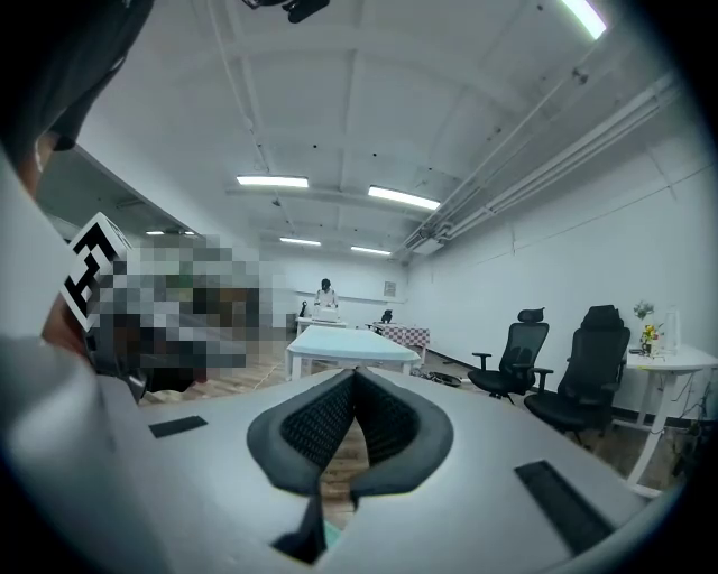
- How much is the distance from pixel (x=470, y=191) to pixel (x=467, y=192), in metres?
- About 0.094 metres.
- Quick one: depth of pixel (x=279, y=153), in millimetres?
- About 2509 millimetres.
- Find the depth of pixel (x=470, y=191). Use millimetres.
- About 2588 millimetres.
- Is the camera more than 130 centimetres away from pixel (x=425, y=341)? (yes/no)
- Yes.
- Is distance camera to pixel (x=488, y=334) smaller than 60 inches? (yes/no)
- No.
